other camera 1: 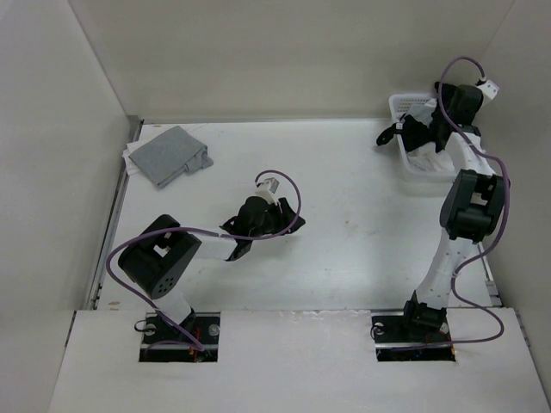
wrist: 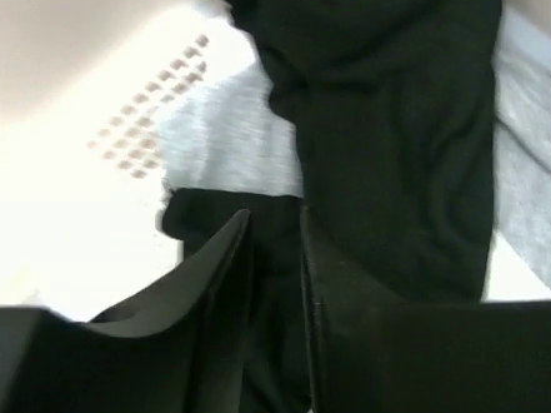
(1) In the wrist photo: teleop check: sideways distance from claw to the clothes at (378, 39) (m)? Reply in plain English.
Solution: Close to 0.042 meters to the right.
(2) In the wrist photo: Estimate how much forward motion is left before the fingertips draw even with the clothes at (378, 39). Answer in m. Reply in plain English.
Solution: I'd say 0.092 meters.
